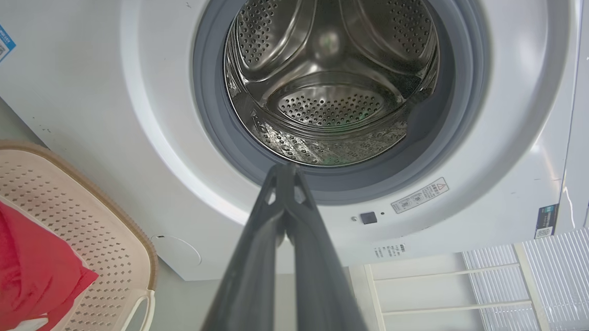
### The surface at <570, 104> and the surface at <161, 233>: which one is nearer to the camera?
the surface at <570, 104>

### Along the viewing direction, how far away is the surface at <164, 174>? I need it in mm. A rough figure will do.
388 millimetres

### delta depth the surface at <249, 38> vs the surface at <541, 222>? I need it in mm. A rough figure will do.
292 millimetres

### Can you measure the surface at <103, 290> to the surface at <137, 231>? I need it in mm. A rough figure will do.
118 millimetres

